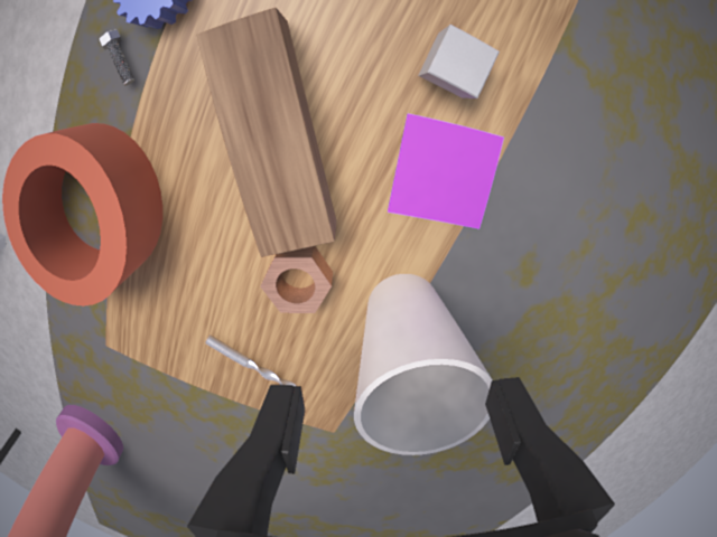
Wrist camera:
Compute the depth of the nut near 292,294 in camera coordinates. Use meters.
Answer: 0.236
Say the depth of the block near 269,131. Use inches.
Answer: 6.6
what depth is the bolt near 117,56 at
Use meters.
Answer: 0.164
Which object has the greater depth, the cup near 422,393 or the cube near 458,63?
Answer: cup
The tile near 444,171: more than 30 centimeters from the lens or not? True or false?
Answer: False
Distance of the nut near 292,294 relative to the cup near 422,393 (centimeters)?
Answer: 10.3
